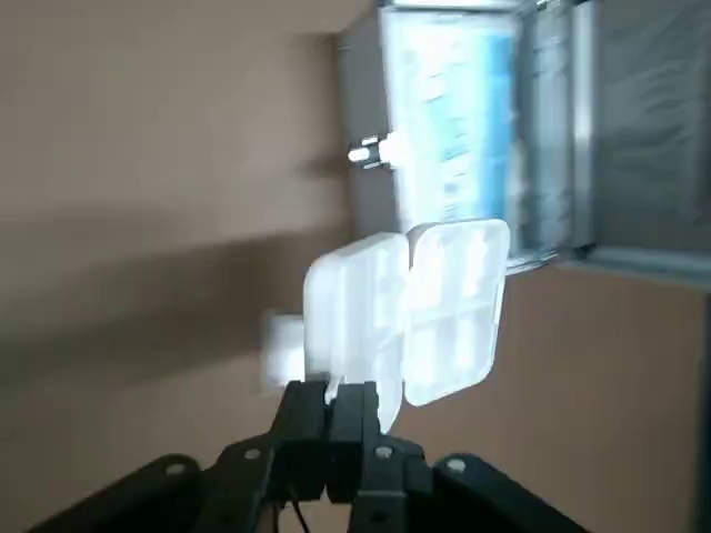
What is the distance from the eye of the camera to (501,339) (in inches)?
22.30

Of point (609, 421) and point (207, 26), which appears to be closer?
point (207, 26)

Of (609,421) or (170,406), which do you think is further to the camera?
(609,421)

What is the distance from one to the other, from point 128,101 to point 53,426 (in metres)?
0.304

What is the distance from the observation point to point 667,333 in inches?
27.21

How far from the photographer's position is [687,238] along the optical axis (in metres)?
0.348

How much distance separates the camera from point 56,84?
35.4 cm

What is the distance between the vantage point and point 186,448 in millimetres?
441

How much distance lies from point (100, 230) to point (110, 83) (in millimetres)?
127

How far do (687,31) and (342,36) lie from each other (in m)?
0.288

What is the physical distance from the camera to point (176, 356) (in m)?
0.423

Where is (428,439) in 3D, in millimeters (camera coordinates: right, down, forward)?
(89, 216, 551)

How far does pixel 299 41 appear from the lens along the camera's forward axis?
1.368ft

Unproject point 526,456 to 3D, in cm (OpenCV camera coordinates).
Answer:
(24.3, 27.1, 62.1)

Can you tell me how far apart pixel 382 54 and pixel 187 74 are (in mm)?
179

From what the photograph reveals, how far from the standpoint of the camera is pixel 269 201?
43.1 cm
